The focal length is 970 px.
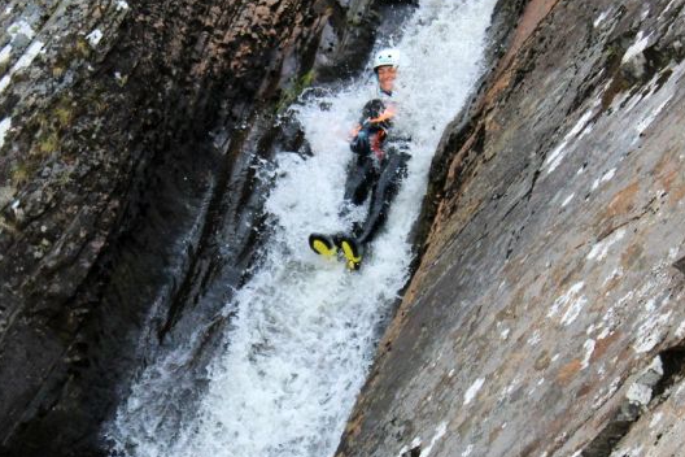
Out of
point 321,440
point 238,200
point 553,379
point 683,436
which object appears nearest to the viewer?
point 683,436

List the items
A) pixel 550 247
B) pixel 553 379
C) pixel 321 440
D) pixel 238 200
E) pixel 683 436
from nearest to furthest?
pixel 683 436 < pixel 553 379 < pixel 550 247 < pixel 321 440 < pixel 238 200

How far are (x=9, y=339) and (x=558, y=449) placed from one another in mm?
6889

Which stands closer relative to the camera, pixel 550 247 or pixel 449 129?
pixel 550 247

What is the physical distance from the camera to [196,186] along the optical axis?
11701 mm

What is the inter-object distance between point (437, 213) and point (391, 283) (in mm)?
993

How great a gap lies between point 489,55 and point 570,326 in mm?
7327

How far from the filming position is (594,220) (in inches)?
235

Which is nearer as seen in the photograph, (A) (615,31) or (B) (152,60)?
(A) (615,31)

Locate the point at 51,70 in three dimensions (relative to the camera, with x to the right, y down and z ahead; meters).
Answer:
(-3.14, -1.70, 10.54)

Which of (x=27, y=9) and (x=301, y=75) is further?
(x=301, y=75)

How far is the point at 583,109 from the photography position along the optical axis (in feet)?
24.6

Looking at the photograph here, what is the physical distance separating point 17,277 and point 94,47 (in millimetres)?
2706

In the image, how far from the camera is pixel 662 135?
19.0ft

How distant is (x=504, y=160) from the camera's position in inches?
345

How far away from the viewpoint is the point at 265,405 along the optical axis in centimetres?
1048

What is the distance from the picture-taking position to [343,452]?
26.3 ft

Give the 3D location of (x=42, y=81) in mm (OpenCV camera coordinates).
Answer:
(-3224, -1576, 10478)

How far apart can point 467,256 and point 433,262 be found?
1116mm

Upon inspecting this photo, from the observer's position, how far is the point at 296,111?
1258cm

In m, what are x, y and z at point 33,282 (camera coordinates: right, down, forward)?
(-3.24, 0.57, 10.11)

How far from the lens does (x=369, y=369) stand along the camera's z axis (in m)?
9.99

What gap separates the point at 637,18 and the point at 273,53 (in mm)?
6063
